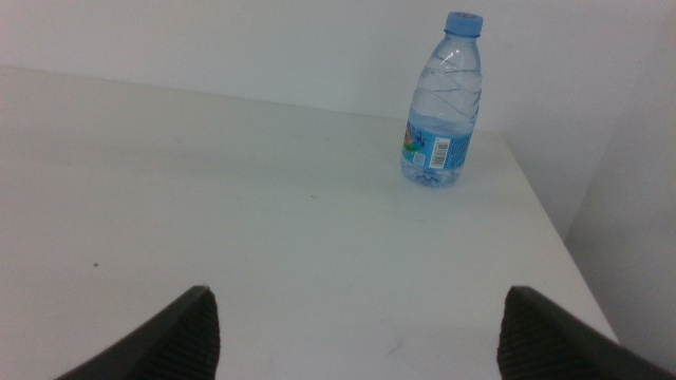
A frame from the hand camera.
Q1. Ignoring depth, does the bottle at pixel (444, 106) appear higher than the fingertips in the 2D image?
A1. Yes.

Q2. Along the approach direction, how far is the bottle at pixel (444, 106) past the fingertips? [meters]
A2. 0.347 meters.

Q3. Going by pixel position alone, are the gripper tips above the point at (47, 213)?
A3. No.

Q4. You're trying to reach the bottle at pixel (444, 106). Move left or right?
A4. Looks like right.

